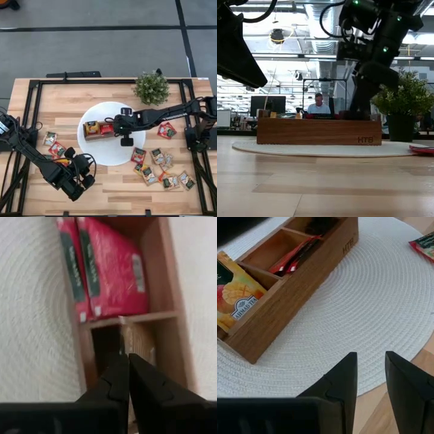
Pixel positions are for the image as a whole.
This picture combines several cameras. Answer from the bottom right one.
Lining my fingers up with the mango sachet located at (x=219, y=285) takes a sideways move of 6.1 inches left.
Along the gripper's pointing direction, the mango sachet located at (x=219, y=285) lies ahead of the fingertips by 4.4 inches.
